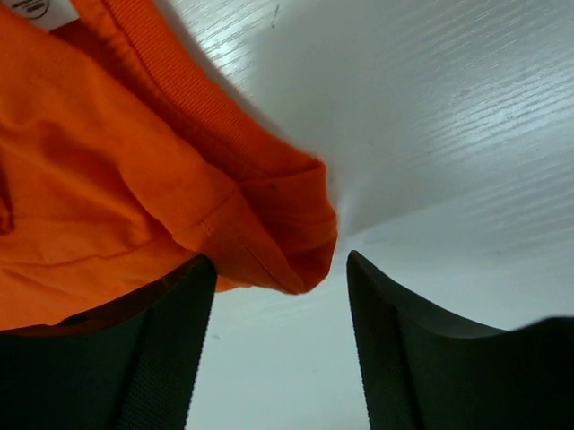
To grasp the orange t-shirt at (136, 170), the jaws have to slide left.
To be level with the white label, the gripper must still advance 4.5 cm.
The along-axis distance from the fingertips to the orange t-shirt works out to 1.7 cm.
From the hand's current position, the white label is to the left.
